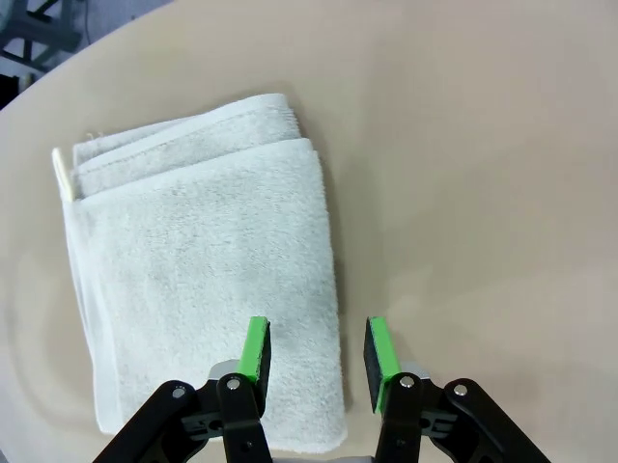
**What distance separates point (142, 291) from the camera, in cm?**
19.4

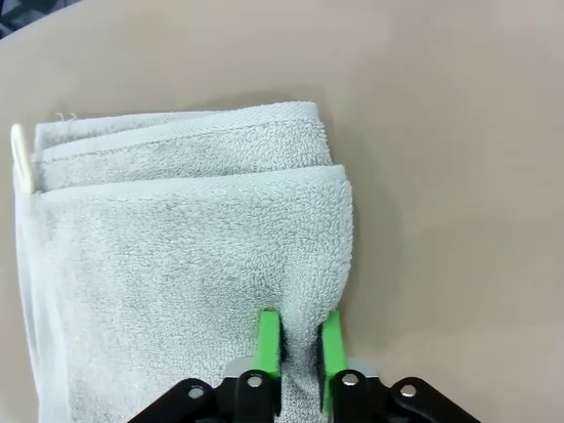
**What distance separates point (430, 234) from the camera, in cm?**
14.7

